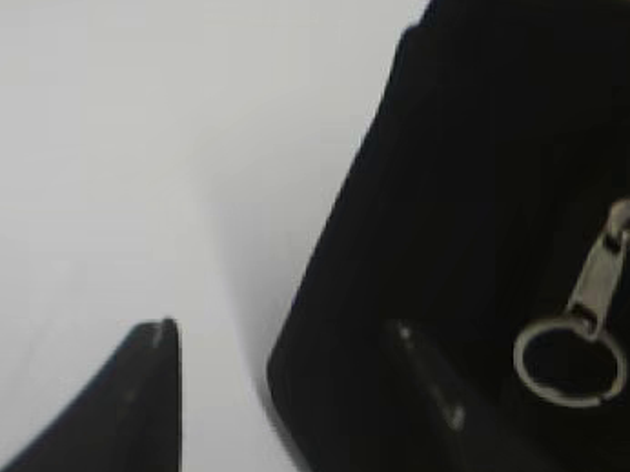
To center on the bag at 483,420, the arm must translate right.
